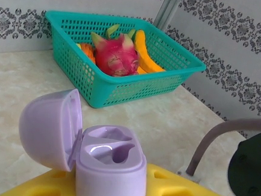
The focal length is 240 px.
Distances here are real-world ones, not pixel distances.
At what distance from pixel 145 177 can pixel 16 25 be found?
0.520 metres

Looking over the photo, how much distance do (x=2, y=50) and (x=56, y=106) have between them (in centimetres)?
52.2

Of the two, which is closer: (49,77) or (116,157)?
(116,157)

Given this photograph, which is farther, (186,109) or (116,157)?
(186,109)

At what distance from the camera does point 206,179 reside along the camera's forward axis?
46.1cm

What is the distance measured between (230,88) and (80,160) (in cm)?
72.4

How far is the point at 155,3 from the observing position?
0.757 metres

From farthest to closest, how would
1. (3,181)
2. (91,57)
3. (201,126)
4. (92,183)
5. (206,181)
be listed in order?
(201,126) → (91,57) → (206,181) → (3,181) → (92,183)

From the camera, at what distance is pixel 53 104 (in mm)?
66

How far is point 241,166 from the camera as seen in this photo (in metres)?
0.174

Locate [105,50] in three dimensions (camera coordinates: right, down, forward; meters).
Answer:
(-0.057, -0.107, 0.528)

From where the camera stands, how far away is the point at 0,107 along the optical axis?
38.8 centimetres

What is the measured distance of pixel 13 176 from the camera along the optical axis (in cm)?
30.9

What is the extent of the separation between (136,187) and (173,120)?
0.516 metres

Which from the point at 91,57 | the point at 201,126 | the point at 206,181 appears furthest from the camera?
the point at 201,126

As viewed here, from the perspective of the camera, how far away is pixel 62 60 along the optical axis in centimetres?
52.0

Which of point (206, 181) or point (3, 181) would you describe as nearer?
point (3, 181)

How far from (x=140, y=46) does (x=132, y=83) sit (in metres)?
0.219

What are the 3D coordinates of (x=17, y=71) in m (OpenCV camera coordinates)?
(-0.237, -0.055, 0.474)

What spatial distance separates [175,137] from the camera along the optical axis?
0.522 m

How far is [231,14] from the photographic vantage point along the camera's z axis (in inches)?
26.77

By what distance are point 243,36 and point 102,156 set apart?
70.1 cm

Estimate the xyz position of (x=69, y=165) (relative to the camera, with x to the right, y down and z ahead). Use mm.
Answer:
(-18, 20, 69)
